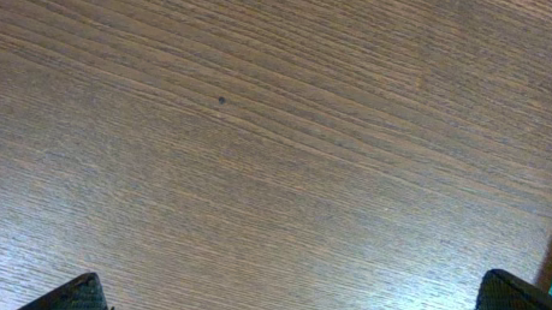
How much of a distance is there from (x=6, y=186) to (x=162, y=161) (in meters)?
0.090

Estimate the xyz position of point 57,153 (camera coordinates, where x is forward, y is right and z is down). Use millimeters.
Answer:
(220, -120, -1)

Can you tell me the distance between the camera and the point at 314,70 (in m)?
0.207

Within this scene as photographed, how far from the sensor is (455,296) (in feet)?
0.769

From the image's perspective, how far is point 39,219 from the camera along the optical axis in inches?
9.02

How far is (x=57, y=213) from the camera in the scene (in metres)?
0.228

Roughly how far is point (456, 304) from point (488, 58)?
5.87 inches

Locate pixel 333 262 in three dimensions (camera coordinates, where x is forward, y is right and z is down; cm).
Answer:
(23.1, 3.5, 6.4)

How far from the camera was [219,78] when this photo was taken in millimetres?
210

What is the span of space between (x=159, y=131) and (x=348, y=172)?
4.20 inches

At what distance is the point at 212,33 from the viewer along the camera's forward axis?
20.5cm

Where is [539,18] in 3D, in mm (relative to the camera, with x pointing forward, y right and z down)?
(198, 140, -73)

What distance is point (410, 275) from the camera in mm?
232

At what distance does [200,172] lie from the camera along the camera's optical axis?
0.221 meters

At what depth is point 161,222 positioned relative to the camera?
0.228 meters

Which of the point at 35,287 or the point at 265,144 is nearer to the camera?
the point at 265,144

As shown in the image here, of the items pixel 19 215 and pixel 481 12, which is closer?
pixel 481 12

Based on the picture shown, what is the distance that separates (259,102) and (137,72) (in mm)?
66

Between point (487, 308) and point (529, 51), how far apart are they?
6.70 inches

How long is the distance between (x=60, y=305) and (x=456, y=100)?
201mm

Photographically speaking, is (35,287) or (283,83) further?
(35,287)
